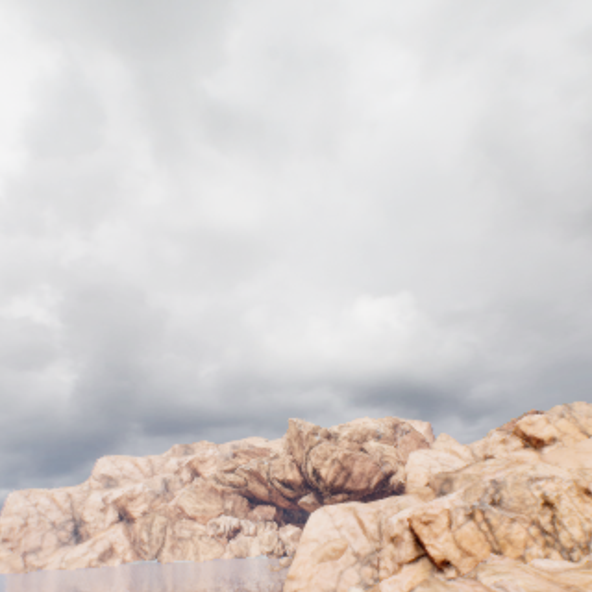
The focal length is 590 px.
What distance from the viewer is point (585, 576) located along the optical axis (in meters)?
52.7

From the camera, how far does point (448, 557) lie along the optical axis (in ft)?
243

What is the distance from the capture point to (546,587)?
4815 centimetres

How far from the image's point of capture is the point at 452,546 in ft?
244

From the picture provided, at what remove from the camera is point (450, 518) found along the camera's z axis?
76.8 metres
